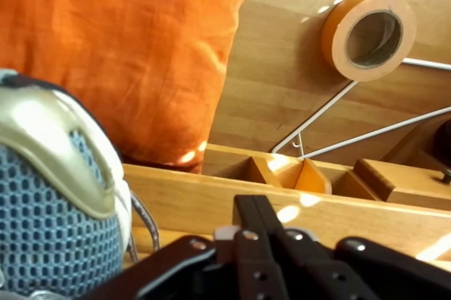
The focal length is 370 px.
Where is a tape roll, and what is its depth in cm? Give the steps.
Position in the image: (362, 68)
Opposite edges: (321, 38), (414, 38)
Apparent size = 414 - 321 = 93 px
Actual size ~ 12.8 cm
Depth = focal length * actual size / apparent size = 370 * 12.8 / 93 = 50.9 cm
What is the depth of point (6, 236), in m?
0.127
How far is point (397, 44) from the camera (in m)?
0.545
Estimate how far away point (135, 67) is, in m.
0.342
